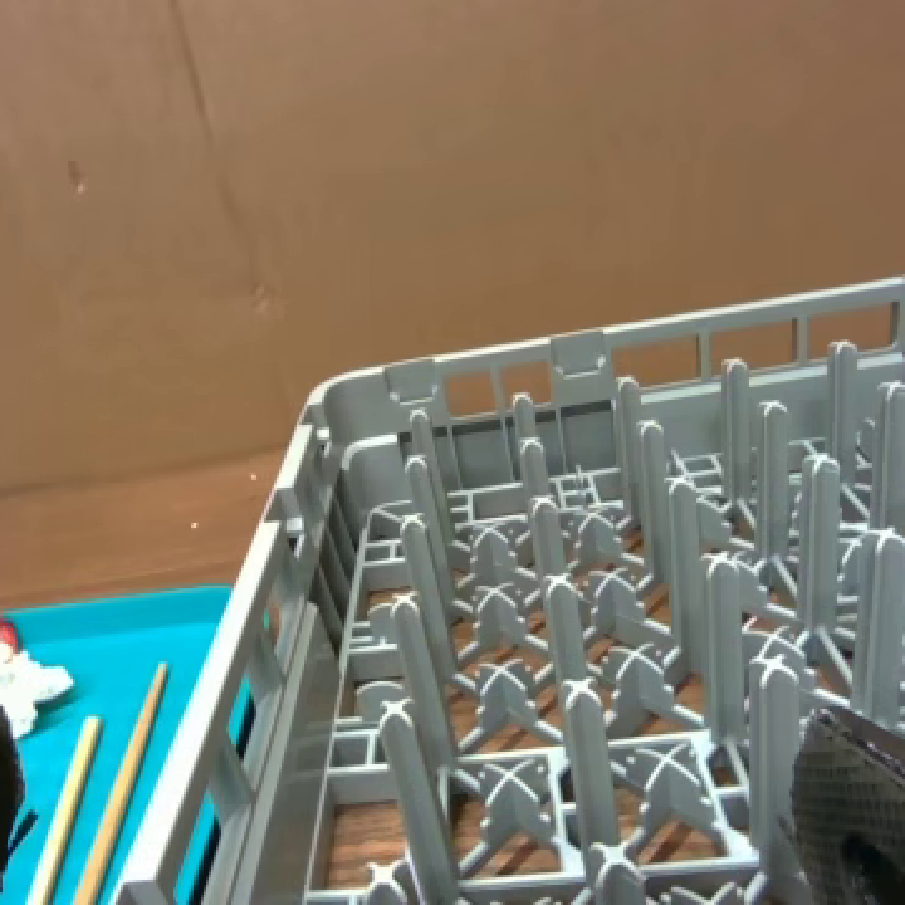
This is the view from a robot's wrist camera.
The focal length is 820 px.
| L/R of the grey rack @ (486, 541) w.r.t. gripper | right |
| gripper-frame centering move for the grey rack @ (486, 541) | right by 4.0 cm, then down by 14.3 cm |
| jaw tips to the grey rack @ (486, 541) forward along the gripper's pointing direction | 28.5 cm |
